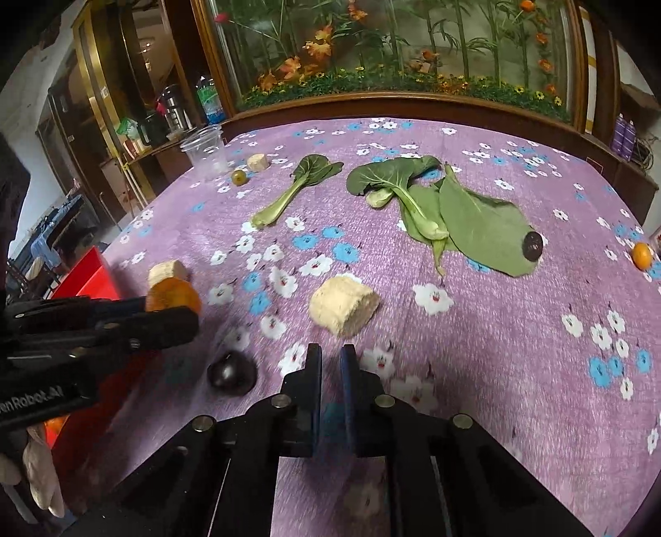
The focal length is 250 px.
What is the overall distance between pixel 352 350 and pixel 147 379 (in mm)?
159

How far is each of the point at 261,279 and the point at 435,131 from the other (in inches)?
15.43

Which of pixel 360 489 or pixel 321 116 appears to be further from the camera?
pixel 321 116

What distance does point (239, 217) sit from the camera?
266mm

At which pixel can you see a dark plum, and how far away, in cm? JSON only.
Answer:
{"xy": [230, 374], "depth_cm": 12.4}

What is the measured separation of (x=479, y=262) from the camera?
16.5 centimetres

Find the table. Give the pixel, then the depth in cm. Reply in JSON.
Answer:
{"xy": [517, 351], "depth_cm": 11.8}

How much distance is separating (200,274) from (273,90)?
1.256m

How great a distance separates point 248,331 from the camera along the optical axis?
0.535 ft

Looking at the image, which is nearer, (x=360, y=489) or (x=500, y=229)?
(x=360, y=489)

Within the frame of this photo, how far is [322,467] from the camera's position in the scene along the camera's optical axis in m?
0.102

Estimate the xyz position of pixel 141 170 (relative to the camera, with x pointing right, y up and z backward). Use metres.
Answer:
(-1.471, 0.913, -1.466)

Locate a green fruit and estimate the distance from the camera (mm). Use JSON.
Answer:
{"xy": [238, 177], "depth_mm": 318}

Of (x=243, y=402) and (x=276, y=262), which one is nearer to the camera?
(x=243, y=402)

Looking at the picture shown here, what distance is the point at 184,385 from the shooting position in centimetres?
14.3

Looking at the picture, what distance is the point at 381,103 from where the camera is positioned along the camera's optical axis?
2.877ft

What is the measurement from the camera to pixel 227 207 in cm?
28.8

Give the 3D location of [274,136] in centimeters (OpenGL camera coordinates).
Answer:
(-11.4, 32.4, -47.5)

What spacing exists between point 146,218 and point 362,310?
1.305ft

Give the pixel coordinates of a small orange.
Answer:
(641, 255)

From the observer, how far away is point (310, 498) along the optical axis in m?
0.091
